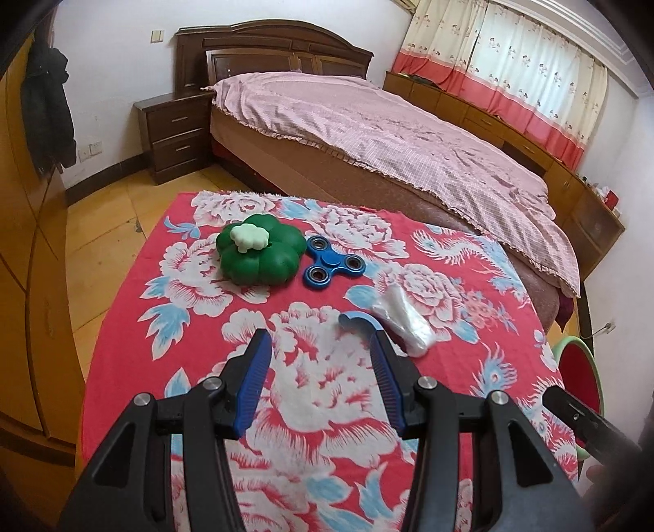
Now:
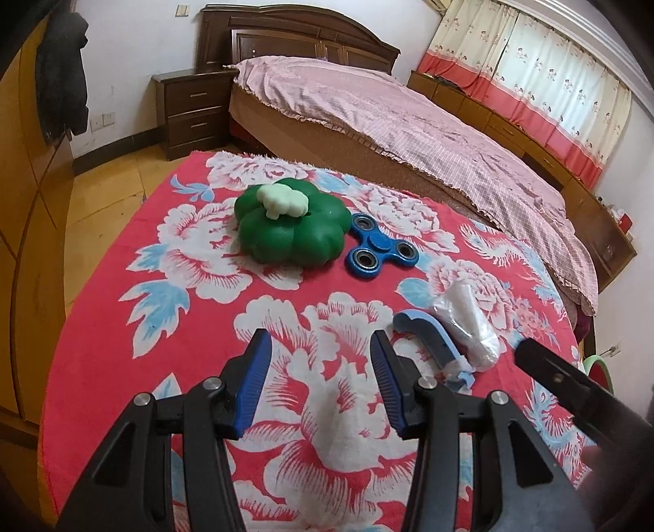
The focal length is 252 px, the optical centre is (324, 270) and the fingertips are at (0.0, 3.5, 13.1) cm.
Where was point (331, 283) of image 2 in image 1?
[291, 295]
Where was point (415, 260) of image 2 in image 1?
[362, 270]
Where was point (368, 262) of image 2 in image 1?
[320, 276]
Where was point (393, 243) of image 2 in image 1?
[342, 258]
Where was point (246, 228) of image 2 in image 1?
[225, 260]
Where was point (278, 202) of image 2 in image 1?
[245, 240]
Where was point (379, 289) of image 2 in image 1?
[329, 297]
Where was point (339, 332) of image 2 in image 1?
[297, 331]
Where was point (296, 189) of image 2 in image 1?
[260, 226]
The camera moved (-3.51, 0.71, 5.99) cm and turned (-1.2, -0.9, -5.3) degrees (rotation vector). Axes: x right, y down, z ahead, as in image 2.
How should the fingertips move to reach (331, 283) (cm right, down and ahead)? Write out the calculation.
Match in image 1: (291, 295)
Lens distortion: small
With the camera's turn undone = (291, 295) rotated by (1.2, 0.9, 5.3) degrees = (293, 287)
Disparity in x = 293 - 331 = -38 px
Pixels from centre = 293 - 324 = -31 px
Depth = (focal length * move right - pixels from centre * move ahead) / disparity = (252 * (-3.51) - (-31) * 5.99) / (-38) = (-884.52 - (-185.69)) / (-38) = -698.83 / (-38) = 18.4 cm
Right of the camera = (x - centre x) * depth / focal length = (331 - 324) * 18.4 / 252 = 0.5 cm
Down from the camera = (y - centre y) * depth / focal length = (283 - 270) * 18.4 / 252 = 0.9 cm
Offset = (right, down, depth) - fingertips = (0.5, 0.9, 18.4) - (0.0, 3.5, 13.1) = (0.5, -2.6, 5.3) cm
Between the fingers? no
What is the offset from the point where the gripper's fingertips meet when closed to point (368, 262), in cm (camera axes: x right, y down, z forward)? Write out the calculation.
Match in image 1: (320, 276)
Lens distortion: small
With the camera's turn undone = (320, 276) rotated by (1.2, 0.9, 5.3) degrees = (324, 271)
Disparity in x = 324 - 368 = -44 px
Pixels from centre = 324 - 324 = 0 px
Depth = (focal length * move right - pixels from centre * move ahead) / disparity = (252 * (-3.51) - 0 * 5.99) / (-44) = (-884.52 - 0) / (-44) = -884.52 / (-44) = 20.1 cm
Right of the camera = (x - centre x) * depth / focal length = (368 - 324) * 20.1 / 252 = 3.5 cm
Down from the camera = (y - centre y) * depth / focal length = (262 - 270) * 20.1 / 252 = -0.6 cm
Offset = (right, down, depth) - fingertips = (3.5, -0.6, 20.1) - (0.0, 3.5, 13.1) = (3.5, -4.1, 7.0) cm
Between the fingers? no
